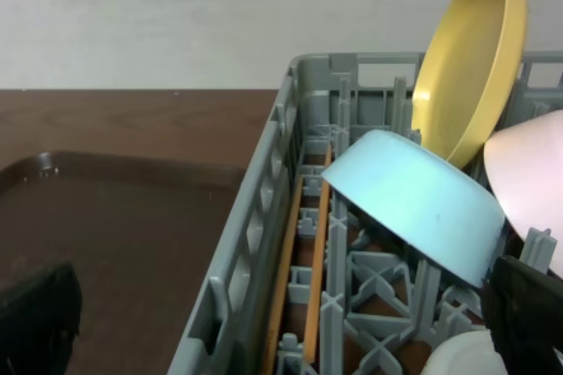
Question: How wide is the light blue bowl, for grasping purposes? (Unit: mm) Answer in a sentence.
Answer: The real width of the light blue bowl is roughly 48 millimeters.

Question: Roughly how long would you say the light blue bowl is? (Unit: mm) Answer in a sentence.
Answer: Physically, the light blue bowl is about 100 millimeters in length.

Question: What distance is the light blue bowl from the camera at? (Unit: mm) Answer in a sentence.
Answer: The camera's distance to the light blue bowl comes out to 220 millimeters.

